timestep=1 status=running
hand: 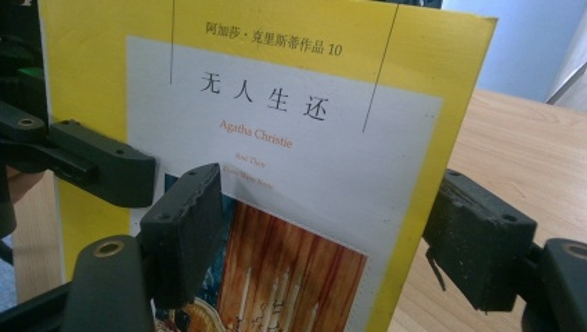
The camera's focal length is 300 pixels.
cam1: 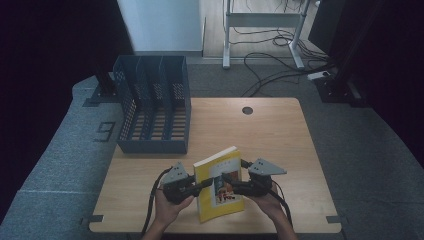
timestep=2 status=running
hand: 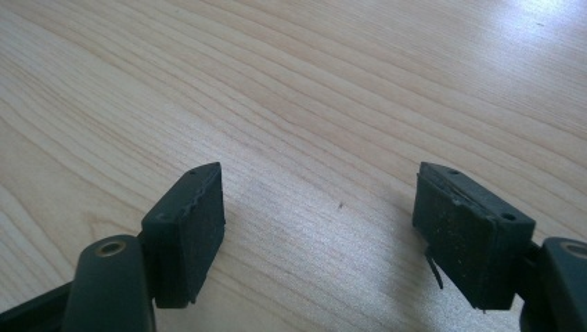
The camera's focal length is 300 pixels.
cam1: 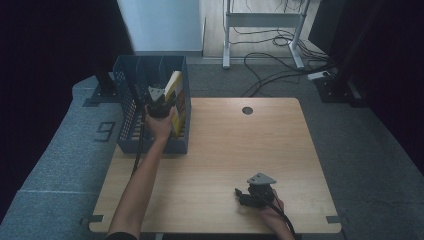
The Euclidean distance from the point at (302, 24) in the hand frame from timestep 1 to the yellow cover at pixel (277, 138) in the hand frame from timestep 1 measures 0.031 metres.
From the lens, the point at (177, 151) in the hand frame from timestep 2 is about 0.123 metres away.
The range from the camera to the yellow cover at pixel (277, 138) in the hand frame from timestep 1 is 0.086 metres.
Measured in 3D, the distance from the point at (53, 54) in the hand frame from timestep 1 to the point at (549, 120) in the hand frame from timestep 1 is 0.495 metres.
